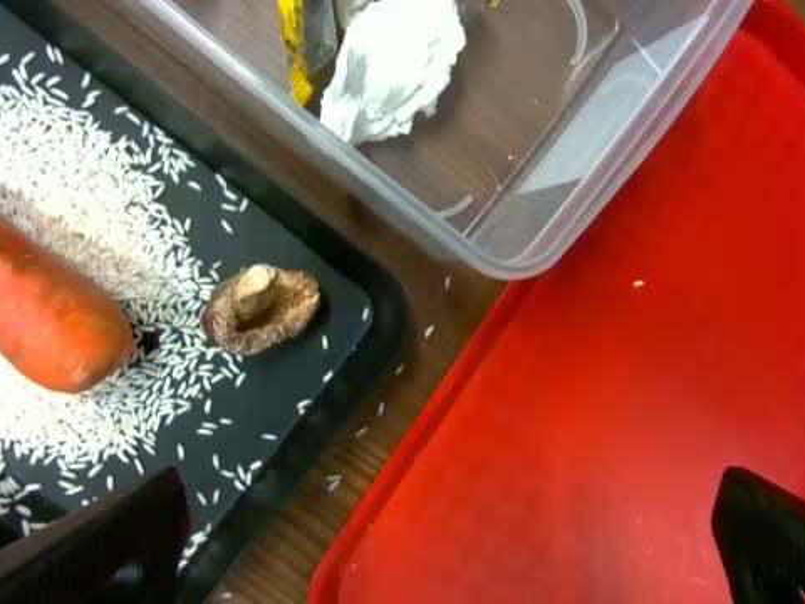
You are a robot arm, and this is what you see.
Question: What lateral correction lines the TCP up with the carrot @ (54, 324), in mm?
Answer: 138 mm left.

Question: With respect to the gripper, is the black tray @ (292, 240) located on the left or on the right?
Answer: Left.

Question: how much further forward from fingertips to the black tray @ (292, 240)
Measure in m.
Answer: 0.159 m.

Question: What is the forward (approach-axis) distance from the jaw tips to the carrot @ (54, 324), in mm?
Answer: 93 mm.

